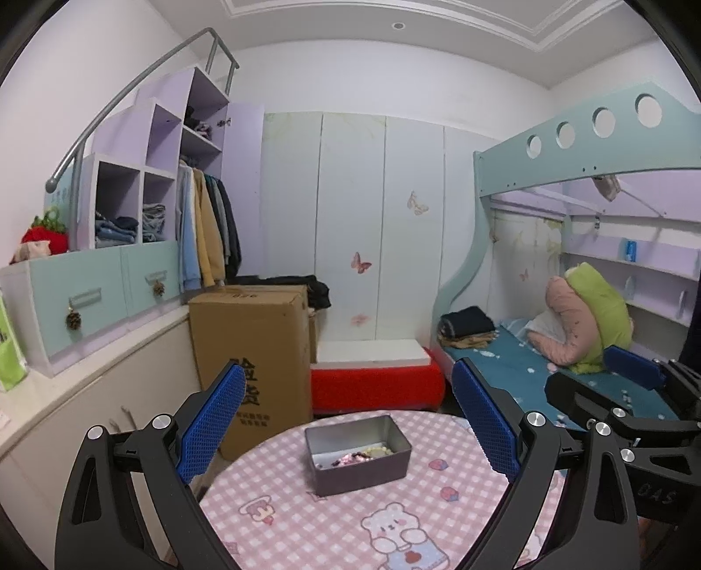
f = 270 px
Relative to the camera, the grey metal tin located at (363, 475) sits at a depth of 31.9 cm.
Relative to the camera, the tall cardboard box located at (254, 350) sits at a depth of 96.4 cm.
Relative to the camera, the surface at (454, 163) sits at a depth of 154.2 cm.
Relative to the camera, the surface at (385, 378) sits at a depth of 140.7 cm.
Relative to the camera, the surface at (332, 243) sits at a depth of 161.7 cm.
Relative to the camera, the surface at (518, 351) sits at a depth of 137.2 cm.
